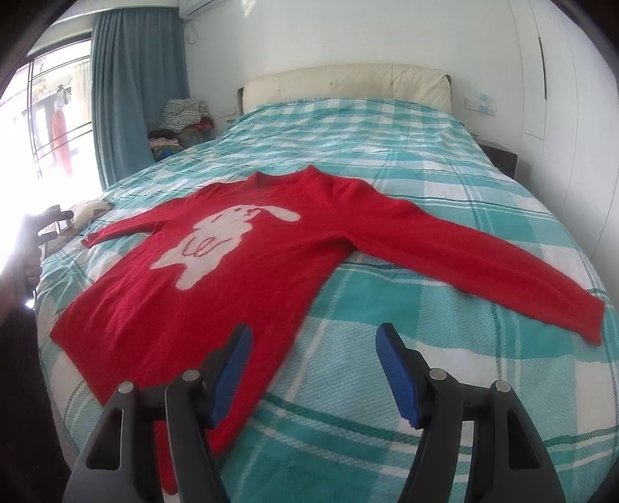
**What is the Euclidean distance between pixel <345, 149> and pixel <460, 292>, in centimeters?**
Approx. 65.2 centimeters.

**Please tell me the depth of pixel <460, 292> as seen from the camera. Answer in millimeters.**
Approx. 196 millimeters.

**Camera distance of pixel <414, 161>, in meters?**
Approx. 0.507 meters.

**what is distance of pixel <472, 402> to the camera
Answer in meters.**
Approx. 0.060 meters.

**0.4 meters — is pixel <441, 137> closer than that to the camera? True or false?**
False.

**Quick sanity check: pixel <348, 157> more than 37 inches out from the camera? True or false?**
False.

